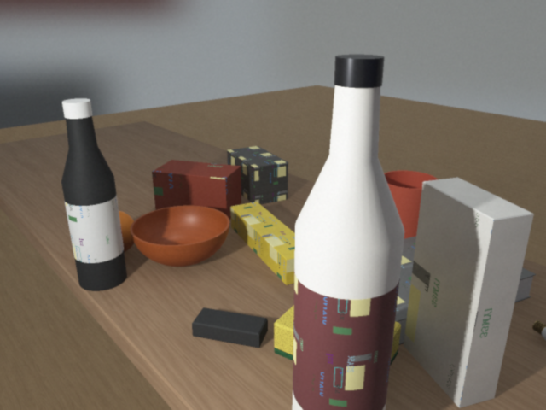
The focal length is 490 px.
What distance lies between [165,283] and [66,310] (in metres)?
1.330

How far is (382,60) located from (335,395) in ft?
0.768

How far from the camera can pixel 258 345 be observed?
0.508 metres

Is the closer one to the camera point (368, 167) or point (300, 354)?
point (368, 167)

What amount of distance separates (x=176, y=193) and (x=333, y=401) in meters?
0.525

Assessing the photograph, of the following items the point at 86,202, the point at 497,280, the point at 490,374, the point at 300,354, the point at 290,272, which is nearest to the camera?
the point at 300,354

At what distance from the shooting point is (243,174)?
0.897 metres

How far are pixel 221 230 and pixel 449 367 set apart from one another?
37.5 cm

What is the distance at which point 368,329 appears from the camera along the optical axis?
0.336 metres

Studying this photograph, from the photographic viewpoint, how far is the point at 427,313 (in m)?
0.463

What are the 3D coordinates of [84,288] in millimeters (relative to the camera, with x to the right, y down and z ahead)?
(-236, 105, 617)

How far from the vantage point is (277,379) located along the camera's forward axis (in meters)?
0.468

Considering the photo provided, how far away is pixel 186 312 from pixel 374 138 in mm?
350

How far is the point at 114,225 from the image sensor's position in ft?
1.971

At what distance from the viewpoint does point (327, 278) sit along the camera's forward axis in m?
0.324

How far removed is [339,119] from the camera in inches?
12.14

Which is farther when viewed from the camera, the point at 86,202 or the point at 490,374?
the point at 86,202

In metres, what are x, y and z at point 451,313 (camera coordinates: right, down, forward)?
(0.156, 0.094, 0.427)

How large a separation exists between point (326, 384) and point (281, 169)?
21.79 inches

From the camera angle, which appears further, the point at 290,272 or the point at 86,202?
the point at 290,272

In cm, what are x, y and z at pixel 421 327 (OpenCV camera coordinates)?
(14.4, 11.9, 47.5)

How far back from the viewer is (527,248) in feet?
7.283

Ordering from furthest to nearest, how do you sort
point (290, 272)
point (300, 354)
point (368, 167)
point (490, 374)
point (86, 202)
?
1. point (290, 272)
2. point (86, 202)
3. point (490, 374)
4. point (300, 354)
5. point (368, 167)
